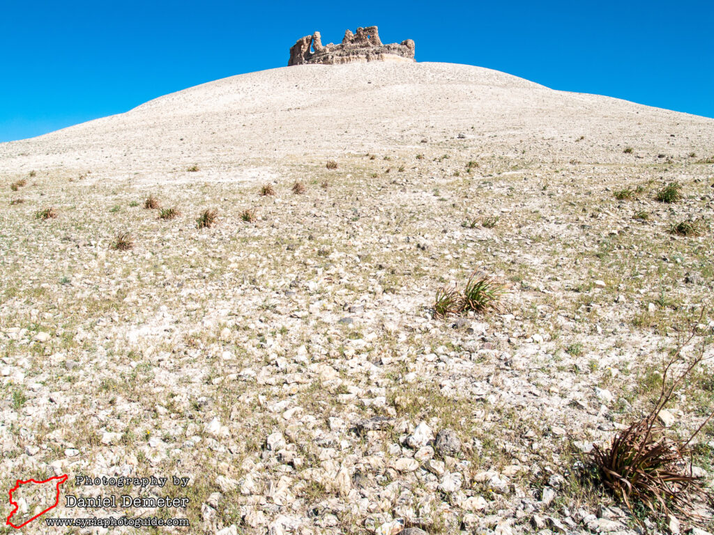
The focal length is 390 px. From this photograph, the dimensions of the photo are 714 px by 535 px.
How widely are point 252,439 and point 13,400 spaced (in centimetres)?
350

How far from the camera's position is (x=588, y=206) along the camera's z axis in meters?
13.9

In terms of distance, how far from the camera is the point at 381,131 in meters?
36.6

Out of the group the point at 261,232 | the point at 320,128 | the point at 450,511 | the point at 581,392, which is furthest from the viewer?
the point at 320,128

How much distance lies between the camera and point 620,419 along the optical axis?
196 inches

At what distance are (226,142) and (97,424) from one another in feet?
106

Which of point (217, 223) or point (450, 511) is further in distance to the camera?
point (217, 223)

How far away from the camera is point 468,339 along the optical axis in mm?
7020

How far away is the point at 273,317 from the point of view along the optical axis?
308 inches

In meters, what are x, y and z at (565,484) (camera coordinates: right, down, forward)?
(2.20, 2.29, 4.15)

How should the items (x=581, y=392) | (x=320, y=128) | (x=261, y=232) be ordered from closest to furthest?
(x=581, y=392)
(x=261, y=232)
(x=320, y=128)

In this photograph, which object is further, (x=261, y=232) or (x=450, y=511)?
(x=261, y=232)

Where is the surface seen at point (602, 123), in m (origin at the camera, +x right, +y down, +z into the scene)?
(23.83, -14.00, 38.28)

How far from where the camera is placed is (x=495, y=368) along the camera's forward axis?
244 inches

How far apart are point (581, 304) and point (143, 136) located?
4360 centimetres

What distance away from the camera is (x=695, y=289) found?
8.16m

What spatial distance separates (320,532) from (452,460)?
1659 millimetres

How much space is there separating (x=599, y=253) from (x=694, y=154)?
785 inches

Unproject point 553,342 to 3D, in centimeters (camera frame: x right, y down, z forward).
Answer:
(336, 128, 675)

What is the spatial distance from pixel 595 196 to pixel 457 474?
46.4ft

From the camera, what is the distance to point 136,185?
19.4 metres

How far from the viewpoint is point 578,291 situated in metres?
8.48

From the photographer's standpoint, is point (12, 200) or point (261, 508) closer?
point (261, 508)
